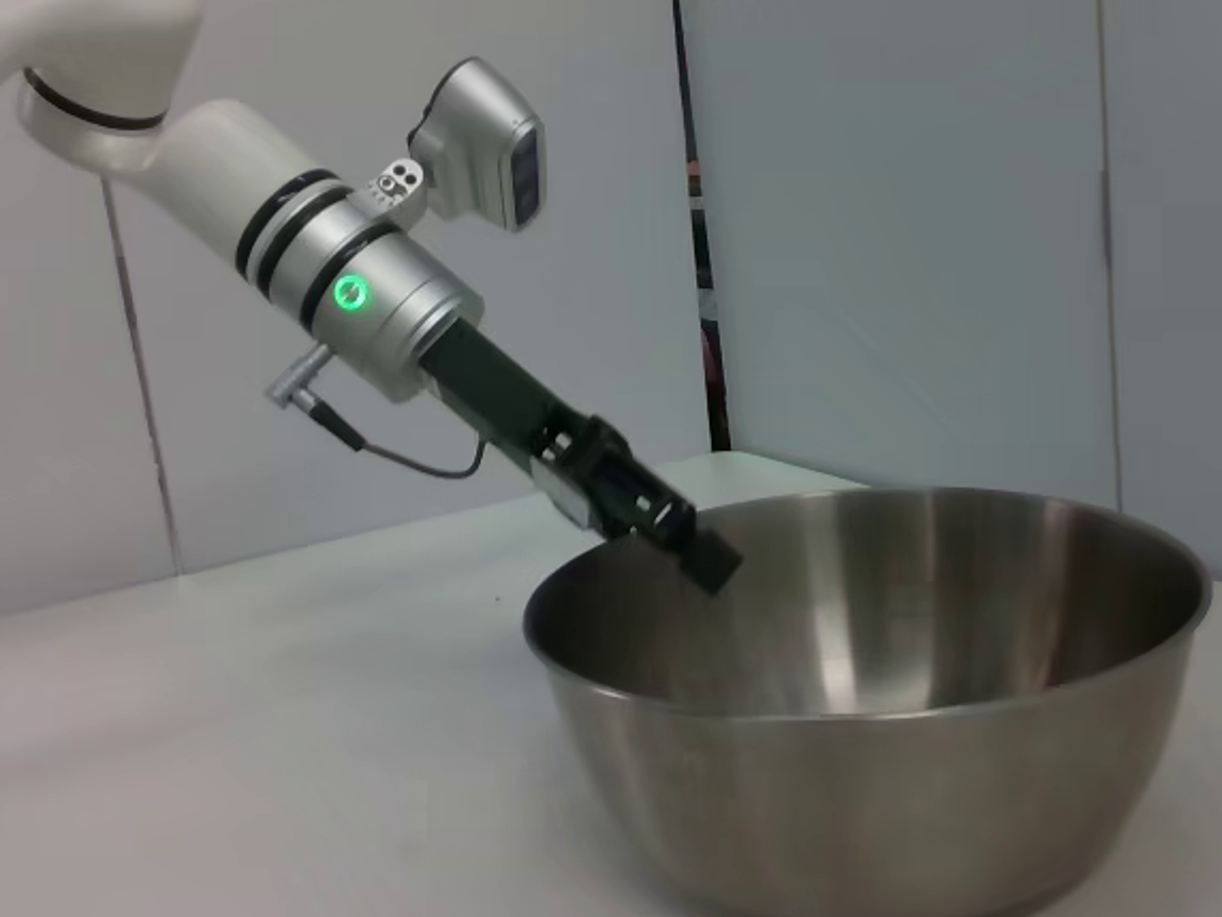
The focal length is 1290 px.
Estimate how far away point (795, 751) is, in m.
0.337
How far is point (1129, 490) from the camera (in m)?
0.687
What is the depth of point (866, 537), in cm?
53.8
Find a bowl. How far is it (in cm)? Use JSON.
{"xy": [909, 721], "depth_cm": 33.0}
